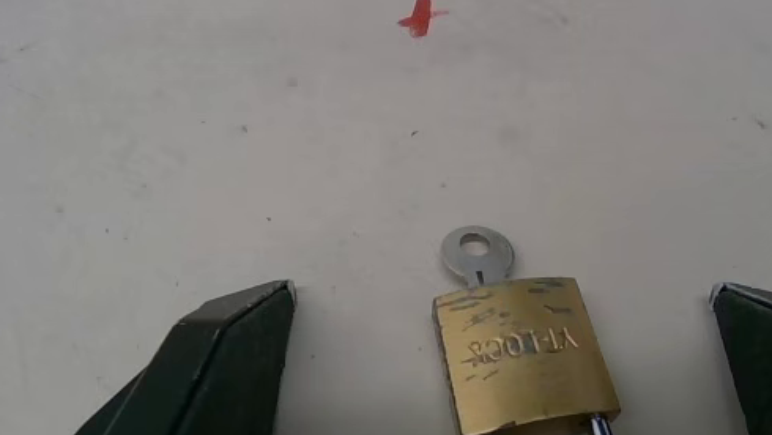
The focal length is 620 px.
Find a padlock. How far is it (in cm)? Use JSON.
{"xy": [528, 374], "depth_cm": 8.9}
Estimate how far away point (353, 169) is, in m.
0.118
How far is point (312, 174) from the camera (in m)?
0.117
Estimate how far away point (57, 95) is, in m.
0.125
